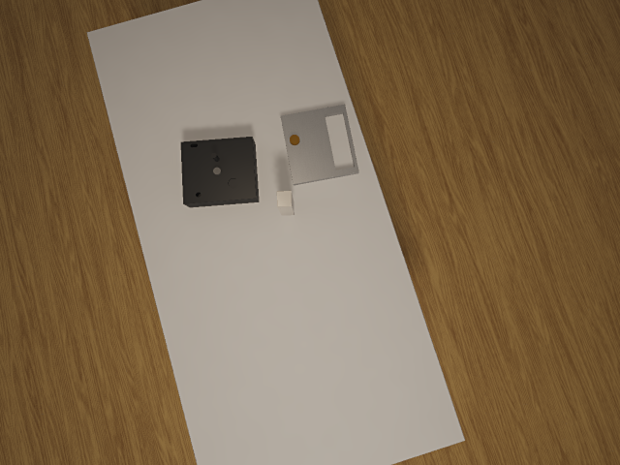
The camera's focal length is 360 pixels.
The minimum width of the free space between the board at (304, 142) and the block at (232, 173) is 7.4 cm.
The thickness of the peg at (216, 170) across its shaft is 1.7 cm.
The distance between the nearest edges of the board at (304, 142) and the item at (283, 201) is 3.9 cm.
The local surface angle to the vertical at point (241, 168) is 90°.
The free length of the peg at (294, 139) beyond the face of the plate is 0.8 cm.
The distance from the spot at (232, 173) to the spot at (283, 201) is 16.3 cm.
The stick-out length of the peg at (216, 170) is 0.7 cm.
